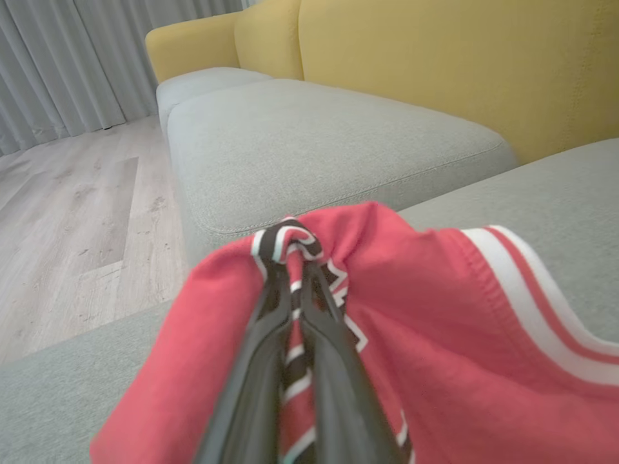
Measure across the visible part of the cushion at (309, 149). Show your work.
Physical size ≈ 51.7 cm
Edges: (178, 184), (443, 114)
Size in pixels = √((443 − 178)² + (184 − 114)²) = 274 px
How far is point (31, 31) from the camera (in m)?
2.430
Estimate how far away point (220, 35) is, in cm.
216.6
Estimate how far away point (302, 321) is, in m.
0.079
